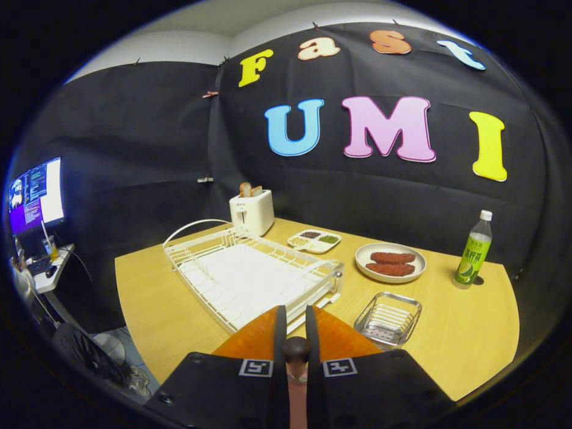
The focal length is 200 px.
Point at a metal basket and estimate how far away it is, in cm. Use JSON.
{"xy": [388, 319], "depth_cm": 26.9}
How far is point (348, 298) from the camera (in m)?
0.384
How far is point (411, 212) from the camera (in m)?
0.633
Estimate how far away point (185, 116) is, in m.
0.875
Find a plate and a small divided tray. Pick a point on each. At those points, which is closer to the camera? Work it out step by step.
Plate: at (392, 274), depth ≈ 43.2 cm
Small divided tray: at (313, 240), depth ≈ 64.6 cm
Compare the depths: 43.2 < 64.6
Closer: plate
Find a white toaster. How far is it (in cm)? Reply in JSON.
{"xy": [251, 211], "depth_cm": 66.7}
